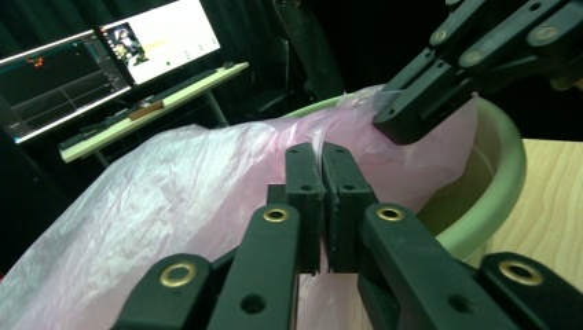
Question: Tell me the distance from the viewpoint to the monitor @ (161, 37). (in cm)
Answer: 172

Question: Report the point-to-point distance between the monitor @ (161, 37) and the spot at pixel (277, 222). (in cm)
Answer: 196

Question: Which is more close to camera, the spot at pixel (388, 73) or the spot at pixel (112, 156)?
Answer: spot at pixel (388, 73)

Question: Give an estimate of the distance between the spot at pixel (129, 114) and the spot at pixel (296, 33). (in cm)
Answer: 87

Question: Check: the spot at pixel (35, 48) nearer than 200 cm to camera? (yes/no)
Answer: yes

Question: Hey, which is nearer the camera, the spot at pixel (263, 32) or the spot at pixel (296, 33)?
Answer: spot at pixel (296, 33)

